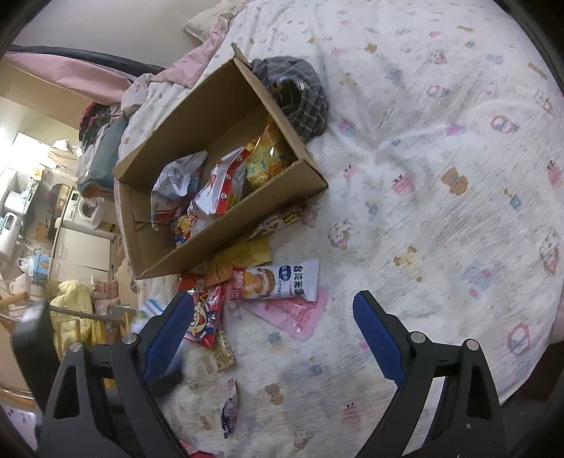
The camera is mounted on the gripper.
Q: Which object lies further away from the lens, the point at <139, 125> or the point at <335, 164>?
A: The point at <139, 125>
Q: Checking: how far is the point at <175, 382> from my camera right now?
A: 28.6 centimeters
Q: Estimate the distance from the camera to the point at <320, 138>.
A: 26.4 centimeters
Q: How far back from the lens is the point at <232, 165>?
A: 23.5 centimeters
